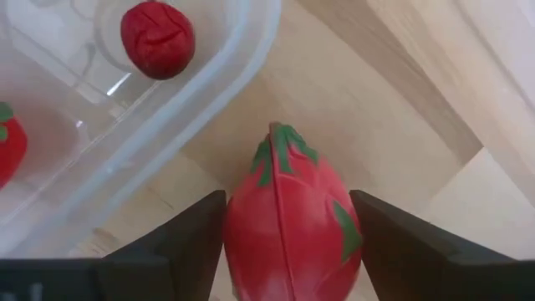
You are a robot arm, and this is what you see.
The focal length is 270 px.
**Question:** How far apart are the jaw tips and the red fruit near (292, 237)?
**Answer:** 3.6 centimetres.

